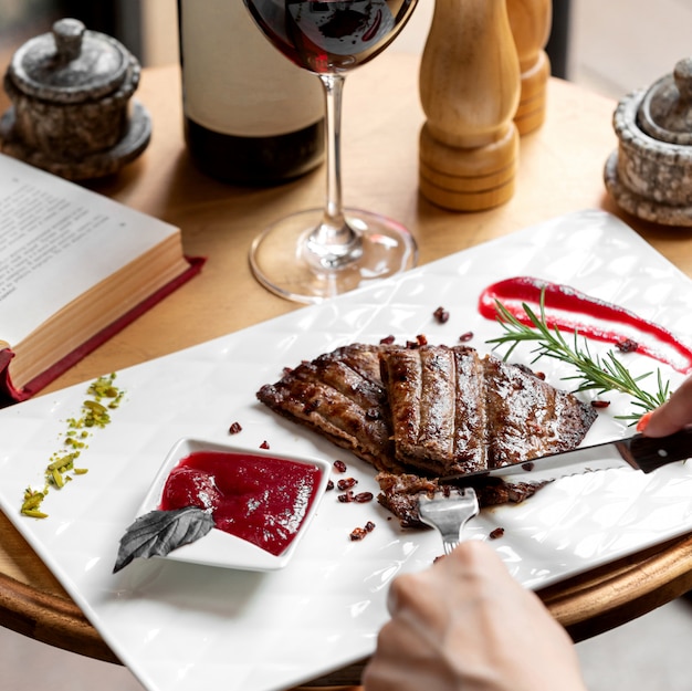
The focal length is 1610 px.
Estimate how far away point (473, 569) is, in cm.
59.3
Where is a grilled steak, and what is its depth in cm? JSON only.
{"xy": [430, 407], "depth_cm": 70.8}
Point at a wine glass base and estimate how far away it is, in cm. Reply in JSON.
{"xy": [329, 282], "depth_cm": 83.3}
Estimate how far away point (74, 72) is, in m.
0.871
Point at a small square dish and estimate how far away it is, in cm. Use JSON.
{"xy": [241, 502], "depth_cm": 67.1}
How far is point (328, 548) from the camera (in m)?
0.670
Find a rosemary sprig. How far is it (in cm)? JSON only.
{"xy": [580, 359], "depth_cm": 74.3}
